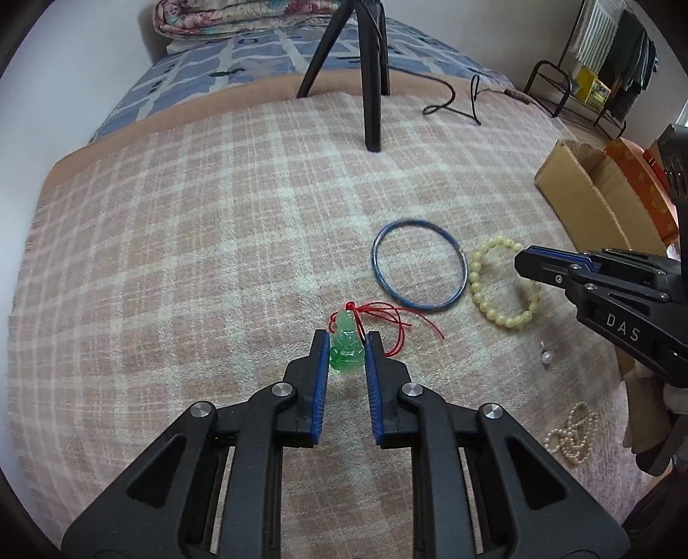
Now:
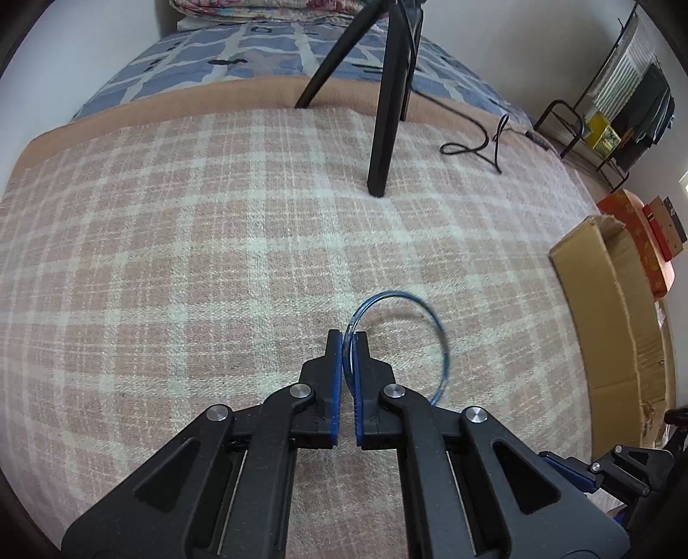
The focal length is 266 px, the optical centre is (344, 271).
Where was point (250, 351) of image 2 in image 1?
[290, 261]
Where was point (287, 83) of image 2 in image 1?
[285, 80]
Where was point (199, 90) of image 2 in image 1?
[210, 97]
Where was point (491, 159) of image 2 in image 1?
[470, 114]
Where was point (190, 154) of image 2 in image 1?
[219, 142]
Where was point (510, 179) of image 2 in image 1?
[490, 128]
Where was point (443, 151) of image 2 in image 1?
[425, 112]
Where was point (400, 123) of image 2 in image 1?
[385, 96]
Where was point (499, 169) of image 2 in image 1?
[478, 121]
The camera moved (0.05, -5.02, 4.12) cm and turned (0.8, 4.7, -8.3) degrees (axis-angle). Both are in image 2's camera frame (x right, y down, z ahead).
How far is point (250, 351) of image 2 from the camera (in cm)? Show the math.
Match in image 1: (290, 261)
Lens distortion: too large to triangulate
Depth ≈ 12.4 cm
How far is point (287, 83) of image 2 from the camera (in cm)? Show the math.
Match in image 1: (285, 80)
Lens distortion: too large to triangulate
Depth ≈ 25.2 cm
